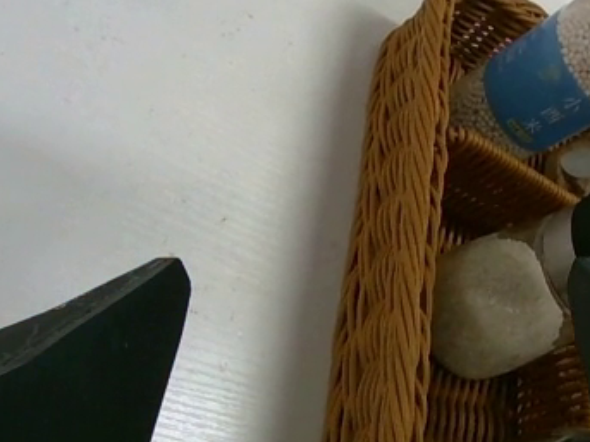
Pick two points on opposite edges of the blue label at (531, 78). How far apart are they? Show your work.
Real span ≈ 5.5 cm
Endpoints: (513, 42), (563, 138)
Apparent span = √((563 - 513)² + (138 - 42)²) = 108 px
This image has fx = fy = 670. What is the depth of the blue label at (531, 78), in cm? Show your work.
Distance from the camera = focal length · real span / apparent span = 670 · 5.5 / 108 = 34.1 cm
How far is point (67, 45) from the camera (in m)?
0.270
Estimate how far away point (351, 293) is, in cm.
29.2
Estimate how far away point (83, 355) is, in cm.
10.3
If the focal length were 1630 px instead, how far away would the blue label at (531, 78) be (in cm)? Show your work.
Distance from the camera = focal length · real span / apparent span = 1630 · 5.5 / 108 = 83.0 cm
